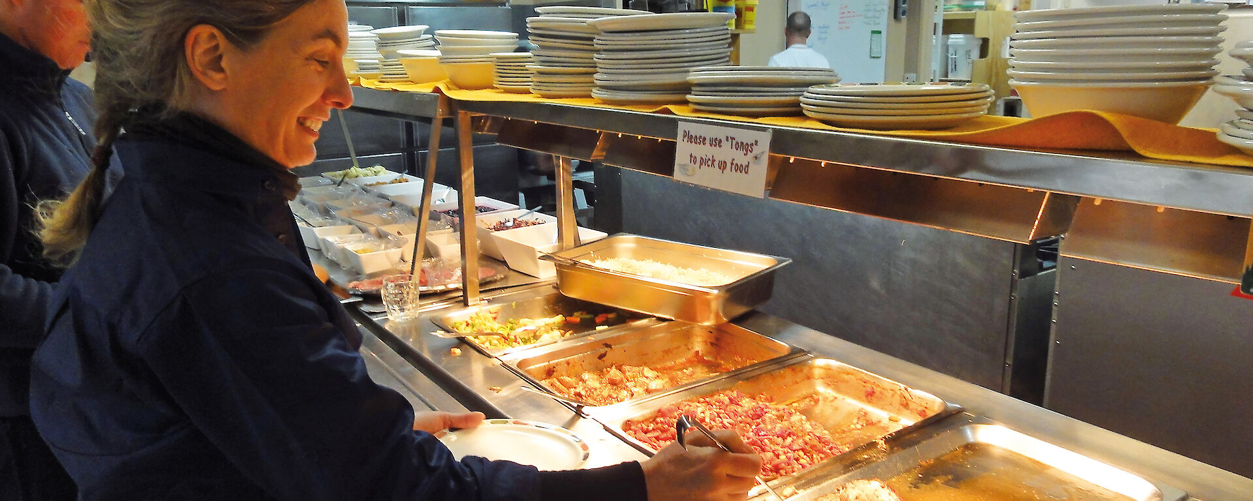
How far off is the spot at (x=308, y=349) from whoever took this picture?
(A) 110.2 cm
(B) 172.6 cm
(A)
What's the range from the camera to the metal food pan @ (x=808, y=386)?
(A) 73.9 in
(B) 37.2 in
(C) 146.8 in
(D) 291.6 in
(A)
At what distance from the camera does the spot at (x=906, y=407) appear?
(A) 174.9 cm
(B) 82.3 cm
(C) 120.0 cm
(A)
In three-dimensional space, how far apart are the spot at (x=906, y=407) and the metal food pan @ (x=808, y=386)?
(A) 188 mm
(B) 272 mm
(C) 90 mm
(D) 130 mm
(A)
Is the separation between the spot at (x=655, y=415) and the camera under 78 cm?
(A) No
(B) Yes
(A)
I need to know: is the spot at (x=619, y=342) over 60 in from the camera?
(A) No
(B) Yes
(B)
